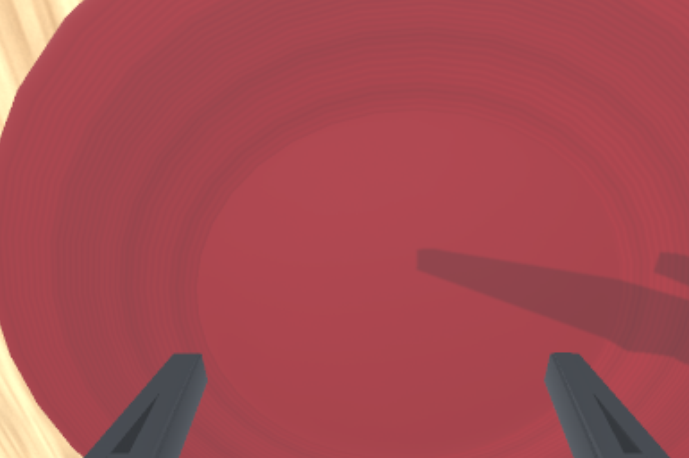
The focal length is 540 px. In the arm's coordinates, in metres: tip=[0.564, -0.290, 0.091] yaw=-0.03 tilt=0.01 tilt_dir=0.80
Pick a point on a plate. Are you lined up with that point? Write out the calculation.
Plate: at (419, 206)
Where the gripper would land: (374, 222)
Error right in the image ≈ 0.013 m
Error up in the image ≈ 0.004 m
Image right, in the arm's axes = (cos(yaw), sin(yaw)) = (cos(-0.03), sin(-0.03)) = (1.000, -0.030)
Image up, in the arm's axes = (-sin(yaw), cos(yaw)) = (0.030, 1.000)
Move = error right * image right + error up * image up = 0.013 * (1.000, -0.030) + 0.004 * (0.030, 1.000) = (0.013, 0.004) m
Goal = tip + move = (0.564, -0.290) + (0.013, 0.004) = (0.577, -0.286) m
Distance to move = sqrt(0.013^2 + 0.004^2) = 0.014 m
Lined up (within 0.02 m)? 0.014 < 0.02, so yes
